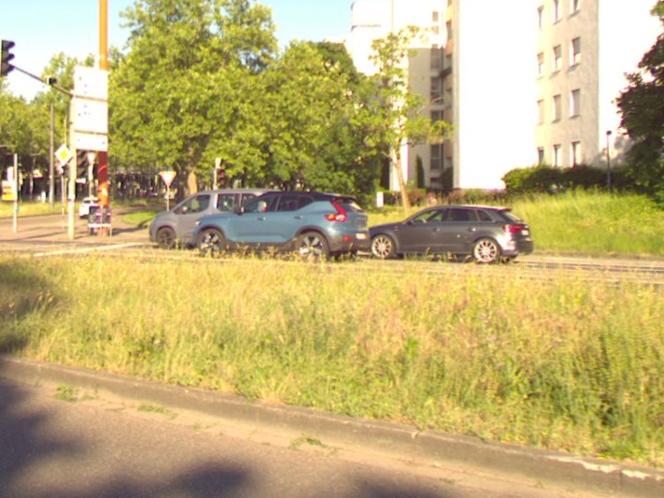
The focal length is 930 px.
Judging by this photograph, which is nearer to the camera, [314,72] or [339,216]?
[339,216]

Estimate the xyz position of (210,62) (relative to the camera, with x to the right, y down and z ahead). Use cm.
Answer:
(-789, -1174, 5956)

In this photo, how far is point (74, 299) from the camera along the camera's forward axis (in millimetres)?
8923

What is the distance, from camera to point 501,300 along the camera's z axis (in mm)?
6673

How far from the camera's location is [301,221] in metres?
21.4

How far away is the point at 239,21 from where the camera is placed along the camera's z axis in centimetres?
6057

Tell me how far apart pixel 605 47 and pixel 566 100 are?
4770 mm

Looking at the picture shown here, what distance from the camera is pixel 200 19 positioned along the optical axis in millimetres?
60292

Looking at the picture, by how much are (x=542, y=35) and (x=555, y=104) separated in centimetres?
439

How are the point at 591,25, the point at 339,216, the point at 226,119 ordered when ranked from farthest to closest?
the point at 226,119 → the point at 591,25 → the point at 339,216

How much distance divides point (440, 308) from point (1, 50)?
23469mm

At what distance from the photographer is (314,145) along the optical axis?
6014 cm

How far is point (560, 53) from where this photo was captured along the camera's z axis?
5503 cm

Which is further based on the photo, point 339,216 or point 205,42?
point 205,42

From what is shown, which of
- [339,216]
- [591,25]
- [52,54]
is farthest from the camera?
[52,54]

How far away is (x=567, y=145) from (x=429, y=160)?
2609 centimetres

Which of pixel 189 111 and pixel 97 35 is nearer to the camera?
pixel 97 35

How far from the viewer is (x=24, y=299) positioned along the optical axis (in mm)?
8927

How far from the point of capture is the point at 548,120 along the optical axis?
5722cm

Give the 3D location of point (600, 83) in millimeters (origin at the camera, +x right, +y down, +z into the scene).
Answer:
(13311, -8305, 50376)

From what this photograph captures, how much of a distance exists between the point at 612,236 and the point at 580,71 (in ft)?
74.9

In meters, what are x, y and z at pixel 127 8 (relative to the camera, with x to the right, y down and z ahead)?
(-13.75, -15.70, 60.62)

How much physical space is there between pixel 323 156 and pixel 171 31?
13.1 metres
